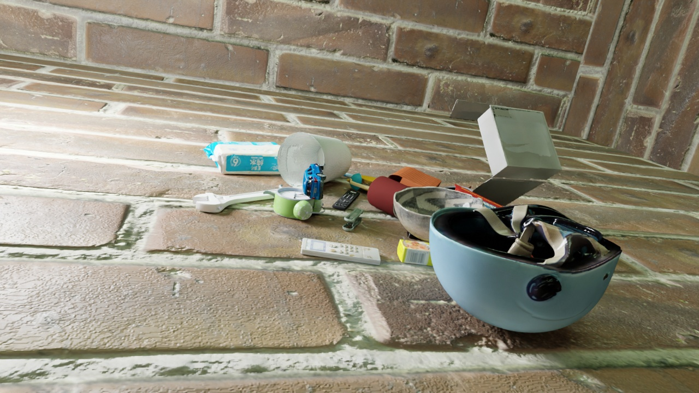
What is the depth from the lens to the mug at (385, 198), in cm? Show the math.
Opposite edges: (377, 177), (394, 215)
True size parallel to the image plane: about 9.5 cm
Apparent size = sqrt((394 - 377)^2 + (215 - 177)^2) = 42 px
Focal length: about 500 px
Distance = focal length * true size / apparent size = 500 * 9.5 / 42 = 113.1 cm
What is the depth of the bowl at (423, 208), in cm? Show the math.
Opposite edges: (393, 206), (483, 206)
True size parallel to the image plane: about 17.0 cm
Apparent size = 483 - 393 = 90 px
Distance = focal length * true size / apparent size = 500 * 17.0 / 90 = 94.4 cm
